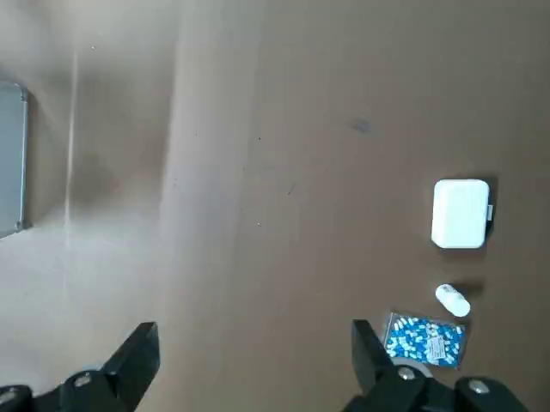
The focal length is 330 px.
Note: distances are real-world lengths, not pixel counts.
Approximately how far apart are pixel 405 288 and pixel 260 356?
0.938ft

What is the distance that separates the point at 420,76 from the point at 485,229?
10.68 inches

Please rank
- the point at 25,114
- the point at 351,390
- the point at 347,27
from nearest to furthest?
the point at 347,27, the point at 25,114, the point at 351,390

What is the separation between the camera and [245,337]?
0.601 meters

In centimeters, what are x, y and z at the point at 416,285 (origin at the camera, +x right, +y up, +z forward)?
(24.1, -13.4, 57.0)

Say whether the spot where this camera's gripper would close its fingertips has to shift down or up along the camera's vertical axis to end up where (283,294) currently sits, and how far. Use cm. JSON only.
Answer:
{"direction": "down", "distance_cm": 9.9}

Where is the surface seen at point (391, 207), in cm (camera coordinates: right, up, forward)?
(19.0, 0.0, 54.8)

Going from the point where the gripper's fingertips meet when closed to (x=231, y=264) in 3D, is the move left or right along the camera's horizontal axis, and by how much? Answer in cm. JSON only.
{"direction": "left", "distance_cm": 6.9}

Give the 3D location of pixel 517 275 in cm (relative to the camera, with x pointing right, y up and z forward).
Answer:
(41.0, -11.6, 56.0)

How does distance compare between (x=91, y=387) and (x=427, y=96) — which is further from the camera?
(x=427, y=96)

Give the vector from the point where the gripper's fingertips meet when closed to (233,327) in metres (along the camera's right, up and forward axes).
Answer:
(-0.069, -0.162, 0.443)

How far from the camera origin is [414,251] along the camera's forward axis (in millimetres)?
559

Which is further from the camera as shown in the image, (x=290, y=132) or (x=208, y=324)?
(x=208, y=324)

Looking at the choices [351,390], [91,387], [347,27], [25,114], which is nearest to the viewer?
[91,387]

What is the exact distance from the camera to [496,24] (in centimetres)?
49.3

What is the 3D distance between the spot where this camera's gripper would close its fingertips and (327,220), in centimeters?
41.3

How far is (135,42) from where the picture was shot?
1.702 ft

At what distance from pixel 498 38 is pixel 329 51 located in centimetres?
25.3

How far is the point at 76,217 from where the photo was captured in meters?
0.575

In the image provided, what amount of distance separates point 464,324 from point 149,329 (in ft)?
1.982

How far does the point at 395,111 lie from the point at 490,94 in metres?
0.146

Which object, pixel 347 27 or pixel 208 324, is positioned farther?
pixel 208 324

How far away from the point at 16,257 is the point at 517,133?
2.870 feet

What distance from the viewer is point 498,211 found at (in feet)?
1.776

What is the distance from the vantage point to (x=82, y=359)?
624 millimetres

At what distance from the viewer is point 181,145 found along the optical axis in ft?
1.786

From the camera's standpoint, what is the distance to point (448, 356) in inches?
22.77
